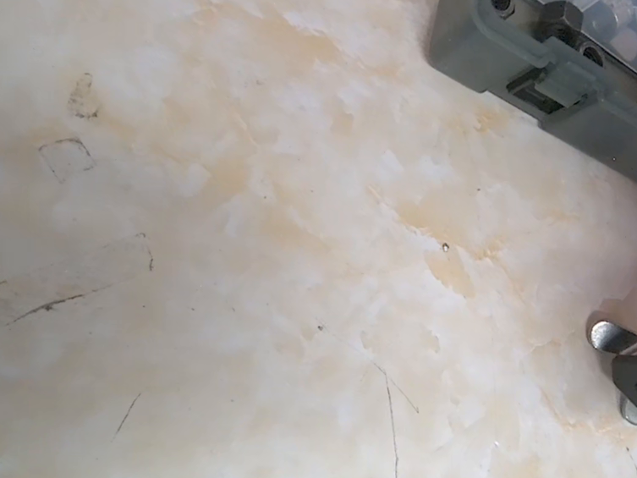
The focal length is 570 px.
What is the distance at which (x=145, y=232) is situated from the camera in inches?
7.83

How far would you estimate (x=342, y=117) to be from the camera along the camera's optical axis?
0.23m

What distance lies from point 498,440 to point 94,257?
171 mm

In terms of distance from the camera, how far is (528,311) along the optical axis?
250 mm

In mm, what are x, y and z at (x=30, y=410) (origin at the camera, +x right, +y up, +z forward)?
(-83, -48, 180)

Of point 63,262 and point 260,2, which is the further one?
point 260,2

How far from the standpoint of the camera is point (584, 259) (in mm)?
267

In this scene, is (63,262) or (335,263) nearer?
(63,262)

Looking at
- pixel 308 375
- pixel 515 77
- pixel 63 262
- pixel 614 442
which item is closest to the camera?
pixel 63 262

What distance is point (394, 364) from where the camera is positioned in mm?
223

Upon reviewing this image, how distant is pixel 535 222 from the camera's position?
0.26 m

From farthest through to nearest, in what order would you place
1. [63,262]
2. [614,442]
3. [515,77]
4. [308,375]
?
[614,442] > [515,77] > [308,375] > [63,262]

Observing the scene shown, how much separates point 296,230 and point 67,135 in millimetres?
78

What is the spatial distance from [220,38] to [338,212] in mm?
73

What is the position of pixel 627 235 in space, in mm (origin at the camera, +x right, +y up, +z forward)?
(165, 2, 280)

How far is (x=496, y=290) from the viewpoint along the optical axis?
24.5 centimetres

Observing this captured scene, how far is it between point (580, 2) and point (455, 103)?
8.5 cm

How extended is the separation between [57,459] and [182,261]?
0.07 meters

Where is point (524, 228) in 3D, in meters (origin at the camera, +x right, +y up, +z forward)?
(0.098, 0.004, 0.256)

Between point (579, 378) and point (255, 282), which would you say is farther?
point (579, 378)

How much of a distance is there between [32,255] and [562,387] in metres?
0.22

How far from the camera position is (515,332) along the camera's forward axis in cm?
24.6

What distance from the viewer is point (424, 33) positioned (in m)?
0.25
